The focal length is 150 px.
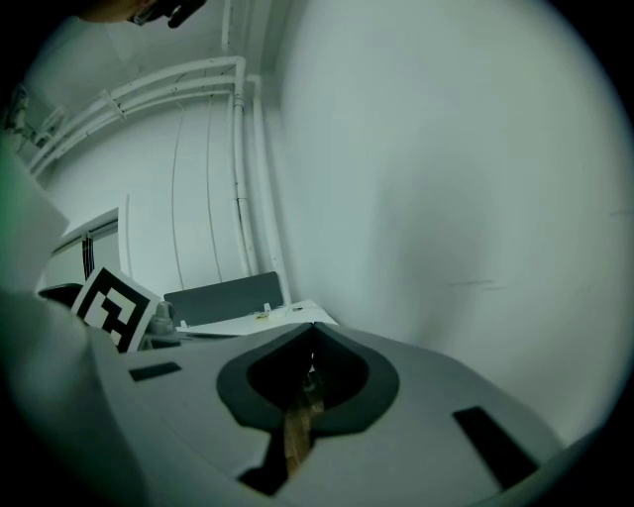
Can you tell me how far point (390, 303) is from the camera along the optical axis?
47.4 centimetres

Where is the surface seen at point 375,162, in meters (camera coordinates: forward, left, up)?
(0.411, -0.187, 0.277)

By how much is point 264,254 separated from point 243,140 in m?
1.027

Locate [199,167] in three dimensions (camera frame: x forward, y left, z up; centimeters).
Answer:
(93.3, 92.4, 67.1)

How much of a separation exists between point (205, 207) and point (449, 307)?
1406 millimetres

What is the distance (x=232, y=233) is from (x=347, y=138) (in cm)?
94.9

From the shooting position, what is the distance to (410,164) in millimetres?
311

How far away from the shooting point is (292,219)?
118.2 centimetres

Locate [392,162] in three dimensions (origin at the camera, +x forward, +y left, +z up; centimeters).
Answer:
(35.7, -21.4, 24.7)

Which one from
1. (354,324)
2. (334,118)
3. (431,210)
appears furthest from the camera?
(354,324)

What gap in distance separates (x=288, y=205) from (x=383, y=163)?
2.966 feet

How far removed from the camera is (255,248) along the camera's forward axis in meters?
1.066

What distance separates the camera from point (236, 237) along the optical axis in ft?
3.136

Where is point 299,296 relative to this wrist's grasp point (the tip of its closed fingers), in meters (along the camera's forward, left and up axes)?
(1.065, 0.121, -0.303)

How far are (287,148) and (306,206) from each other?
2.072ft

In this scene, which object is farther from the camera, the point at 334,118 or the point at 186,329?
the point at 186,329

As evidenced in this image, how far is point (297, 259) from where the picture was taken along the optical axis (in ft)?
3.867

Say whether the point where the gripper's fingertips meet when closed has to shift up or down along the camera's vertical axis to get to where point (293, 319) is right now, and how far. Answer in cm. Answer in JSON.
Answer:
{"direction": "down", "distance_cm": 31.2}

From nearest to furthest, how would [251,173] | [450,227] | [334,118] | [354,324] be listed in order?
[450,227] < [334,118] < [354,324] < [251,173]

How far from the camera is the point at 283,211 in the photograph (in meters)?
1.165

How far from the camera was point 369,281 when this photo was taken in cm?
56.0

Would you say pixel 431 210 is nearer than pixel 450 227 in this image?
No

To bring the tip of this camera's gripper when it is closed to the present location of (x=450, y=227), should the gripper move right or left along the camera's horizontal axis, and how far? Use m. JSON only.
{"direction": "right", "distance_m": 0.299}

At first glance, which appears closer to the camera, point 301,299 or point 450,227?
point 450,227

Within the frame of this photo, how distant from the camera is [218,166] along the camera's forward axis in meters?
0.985

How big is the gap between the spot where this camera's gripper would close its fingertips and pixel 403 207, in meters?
0.395

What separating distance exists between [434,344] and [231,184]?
4.509ft
